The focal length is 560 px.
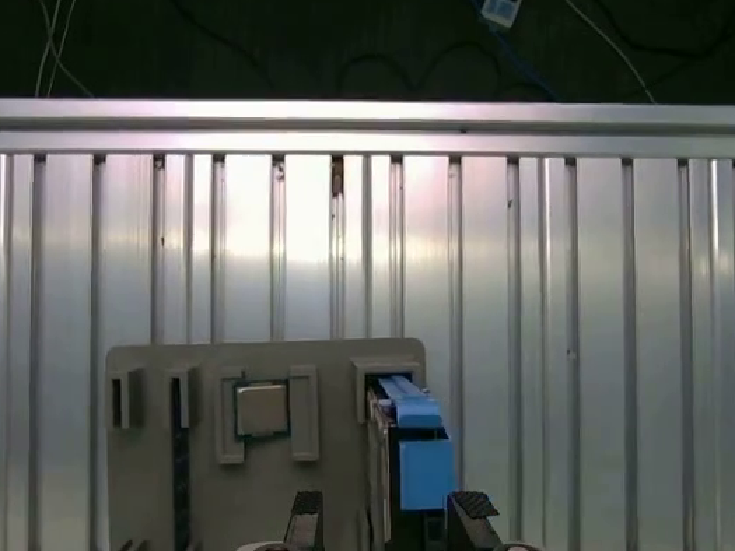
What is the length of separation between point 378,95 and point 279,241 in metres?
0.94

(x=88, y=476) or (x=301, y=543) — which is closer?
(x=301, y=543)

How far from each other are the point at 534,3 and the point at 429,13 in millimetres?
240

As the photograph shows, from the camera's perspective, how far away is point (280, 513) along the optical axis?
1.143 feet

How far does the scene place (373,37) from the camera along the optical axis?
1239 mm

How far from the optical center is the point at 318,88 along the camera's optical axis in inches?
48.17

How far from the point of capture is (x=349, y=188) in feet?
1.23

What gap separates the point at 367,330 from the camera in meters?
0.37

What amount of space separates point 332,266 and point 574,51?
3.743 feet

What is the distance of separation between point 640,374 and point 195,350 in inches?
11.76

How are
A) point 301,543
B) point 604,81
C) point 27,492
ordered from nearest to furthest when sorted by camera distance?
point 301,543
point 27,492
point 604,81

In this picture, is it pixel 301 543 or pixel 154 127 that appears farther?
pixel 154 127

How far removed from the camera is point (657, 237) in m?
0.39

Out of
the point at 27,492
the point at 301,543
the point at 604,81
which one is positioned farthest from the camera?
the point at 604,81

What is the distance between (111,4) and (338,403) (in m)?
1.23

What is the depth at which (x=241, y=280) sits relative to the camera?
36.7 centimetres

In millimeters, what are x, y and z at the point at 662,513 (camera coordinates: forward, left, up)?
(370, -200, -162)

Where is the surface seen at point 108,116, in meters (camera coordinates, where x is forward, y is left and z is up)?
(0.369, 0.173, 0.106)

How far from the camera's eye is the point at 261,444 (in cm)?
35.1

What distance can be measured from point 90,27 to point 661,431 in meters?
1.34

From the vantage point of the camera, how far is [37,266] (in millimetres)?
362

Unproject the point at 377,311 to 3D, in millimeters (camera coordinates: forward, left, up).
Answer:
(370, -6, -24)
